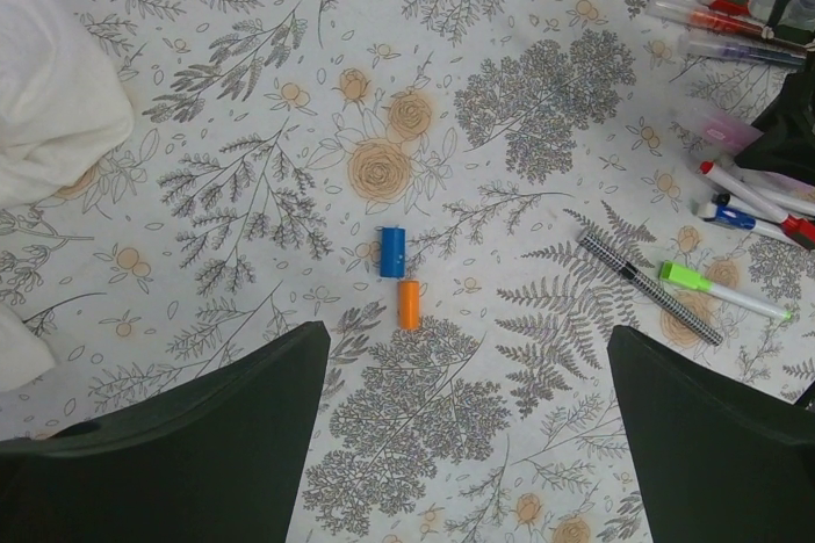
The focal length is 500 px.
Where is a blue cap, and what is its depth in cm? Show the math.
Position in the image: (394, 234)
Opposite edges: (392, 227), (392, 277)
Span in the image = 277 − 227 = 50 px
Actual span ≈ 3.1 cm
Distance = focal length × actual span ÷ span in the image = 500 × 3.1 ÷ 50 = 31.0 cm
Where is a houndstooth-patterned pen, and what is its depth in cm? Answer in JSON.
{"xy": [592, 244], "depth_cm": 33.6}
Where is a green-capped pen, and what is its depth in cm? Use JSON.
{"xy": [678, 275], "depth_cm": 34.4}
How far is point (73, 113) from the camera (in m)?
0.267
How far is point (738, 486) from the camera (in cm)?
7.7
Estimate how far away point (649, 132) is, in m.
0.350
